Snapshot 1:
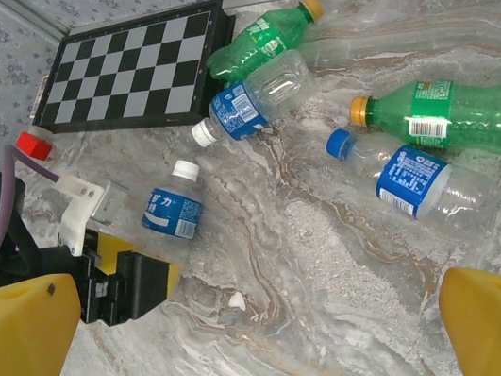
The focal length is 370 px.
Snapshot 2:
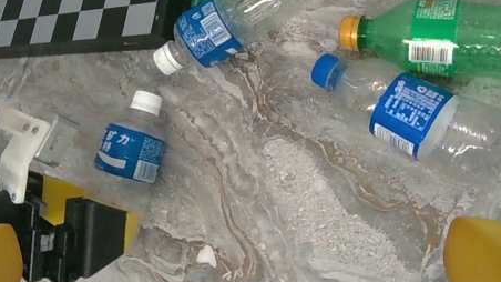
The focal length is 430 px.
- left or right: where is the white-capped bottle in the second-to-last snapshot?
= left
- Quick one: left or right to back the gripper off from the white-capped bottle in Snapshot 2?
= right
